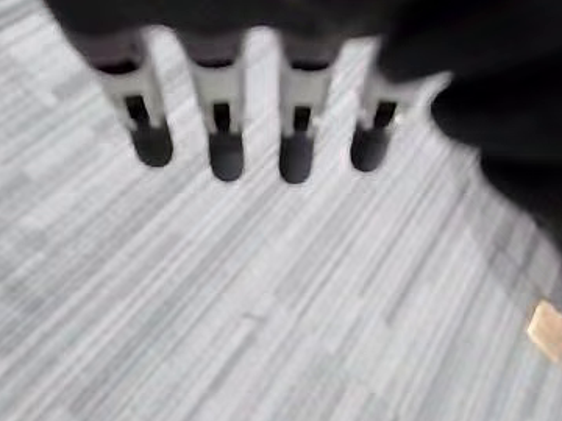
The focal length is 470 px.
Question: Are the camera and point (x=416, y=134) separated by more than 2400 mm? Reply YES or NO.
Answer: NO

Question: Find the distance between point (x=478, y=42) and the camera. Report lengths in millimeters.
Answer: About 66 mm

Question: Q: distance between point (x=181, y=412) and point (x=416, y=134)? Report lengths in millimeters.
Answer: About 712 mm

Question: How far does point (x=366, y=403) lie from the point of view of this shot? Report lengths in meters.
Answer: About 0.712 m

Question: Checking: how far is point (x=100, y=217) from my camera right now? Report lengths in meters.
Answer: About 0.628 m

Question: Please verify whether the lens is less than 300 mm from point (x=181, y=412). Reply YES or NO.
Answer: NO

